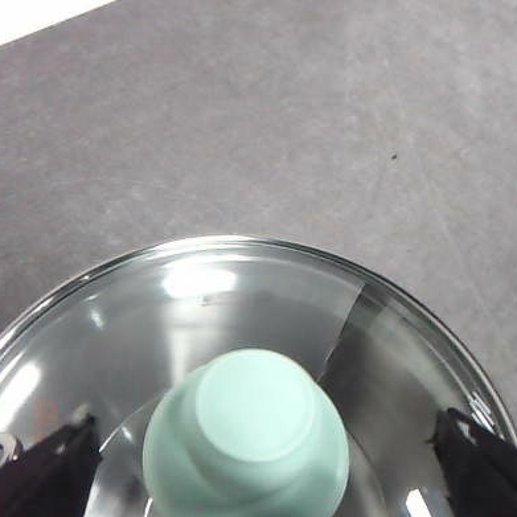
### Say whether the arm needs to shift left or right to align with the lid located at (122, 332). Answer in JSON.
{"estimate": "left"}

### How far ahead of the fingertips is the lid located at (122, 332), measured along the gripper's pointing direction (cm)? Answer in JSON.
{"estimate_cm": 6.5}

